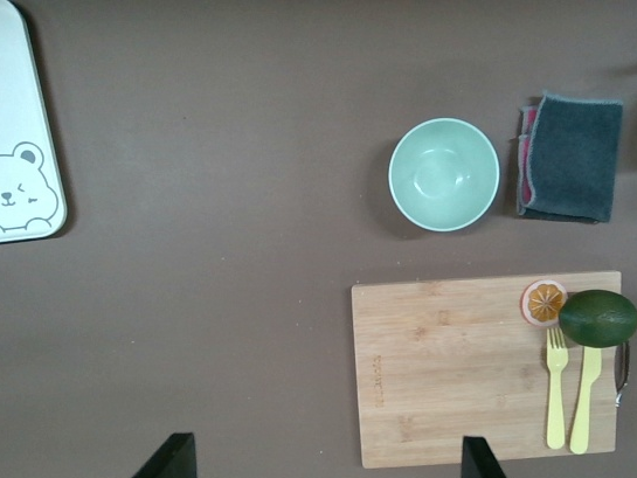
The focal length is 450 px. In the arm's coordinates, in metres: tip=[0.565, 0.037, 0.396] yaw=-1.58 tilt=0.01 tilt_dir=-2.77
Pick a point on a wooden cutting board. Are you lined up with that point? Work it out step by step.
Wooden cutting board: at (449, 355)
Spot straight below the gripper: (350, 293)
Gap right in the image: about 0.121 m
Gap up in the image: about -0.079 m
Image right, in the arm's axes = (cos(yaw), sin(yaw)) = (cos(-1.58), sin(-1.58)) = (-0.009, -1.000)
Image up, in the arm's axes = (-sin(yaw), cos(yaw)) = (1.000, -0.009)
Move = gap right * image right + gap up * image up = 0.121 * (-0.009, -1.000) + (-0.079) * (1.000, -0.009) = (-0.080, -0.120) m
New position = tip + move = (0.565, 0.037) + (-0.080, -0.120) = (0.485, -0.083) m
Distance to move = sqrt((-0.080)^2 + (-0.120)^2) = 0.144 m
Lined up (within 0.02 m)? 0.144 >= 0.02, so no
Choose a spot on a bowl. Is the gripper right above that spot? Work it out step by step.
Bowl: at (444, 170)
Spot straight below the gripper: (350, 293)
Gap right in the image: about 0.111 m
Gap up in the image: about 0.144 m
Image right, in the arm's axes = (cos(yaw), sin(yaw)) = (cos(-1.58), sin(-1.58)) = (-0.009, -1.000)
Image up, in the arm's axes = (-sin(yaw), cos(yaw)) = (1.000, -0.009)
Move = gap right * image right + gap up * image up = 0.111 * (-0.009, -1.000) + 0.144 * (1.000, -0.009) = (0.143, -0.112) m
New position = tip + move = (0.565, 0.037) + (0.143, -0.112) = (0.708, -0.075) m
Distance to move = sqrt(0.143^2 + (-0.112)^2) = 0.182 m
Lined up (within 0.02 m)? 0.182 >= 0.02, so no
